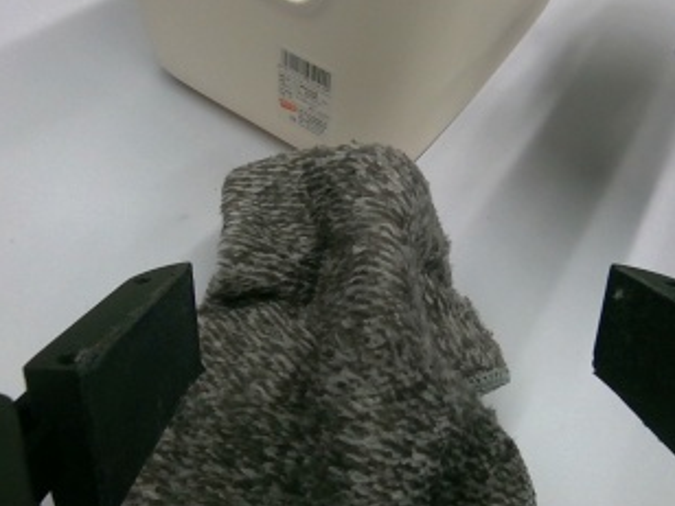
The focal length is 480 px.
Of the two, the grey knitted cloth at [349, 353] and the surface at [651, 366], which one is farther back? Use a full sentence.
As for the grey knitted cloth at [349, 353] and the surface at [651, 366], the farther away is the grey knitted cloth at [349, 353].
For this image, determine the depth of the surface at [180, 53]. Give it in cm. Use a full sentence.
The range from the camera to the surface at [180, 53] is 23.6 centimeters.
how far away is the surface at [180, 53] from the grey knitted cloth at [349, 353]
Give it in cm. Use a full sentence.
From the grey knitted cloth at [349, 353] to the surface at [180, 53] it is 19.2 centimeters.
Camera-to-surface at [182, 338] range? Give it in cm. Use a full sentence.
As far as I can tell, the surface at [182, 338] is 9.0 centimeters from the camera.
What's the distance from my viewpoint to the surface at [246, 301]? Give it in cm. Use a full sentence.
From where the picture was taken, the surface at [246, 301] is about 16.0 centimeters away.
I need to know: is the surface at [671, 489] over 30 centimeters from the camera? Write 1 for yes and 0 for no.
0
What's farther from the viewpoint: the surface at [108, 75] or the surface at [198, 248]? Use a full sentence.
Out of the surface at [108, 75] and the surface at [198, 248], the one further from the camera is the surface at [108, 75].
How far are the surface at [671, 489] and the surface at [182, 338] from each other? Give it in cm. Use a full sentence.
The actual distance between the surface at [671, 489] and the surface at [182, 338] is close to 19.2 centimeters.
